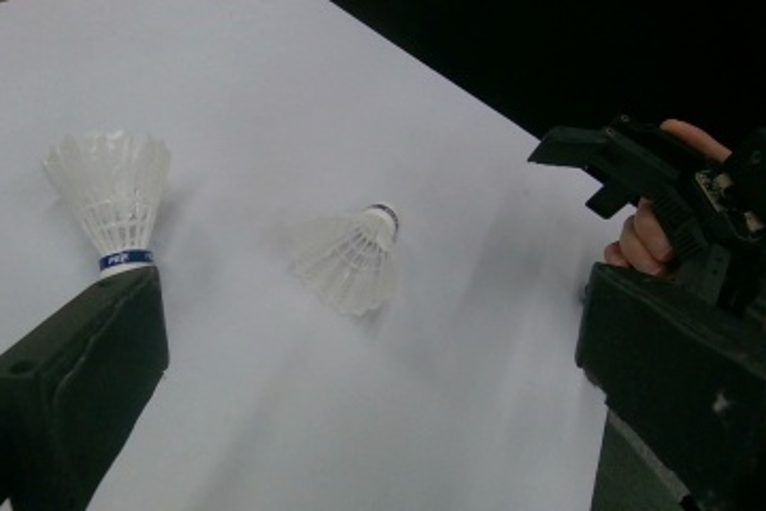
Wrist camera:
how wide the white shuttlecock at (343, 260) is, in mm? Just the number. 67
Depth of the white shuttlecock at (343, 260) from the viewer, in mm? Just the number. 298
